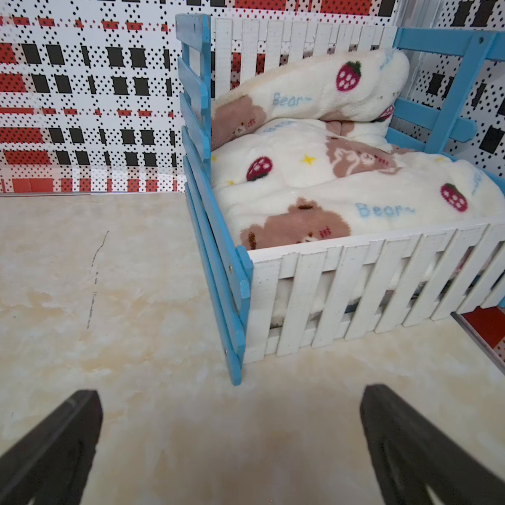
The crib: left or right of the hand?
right
Range to the crib?
approx. 23.9 centimeters
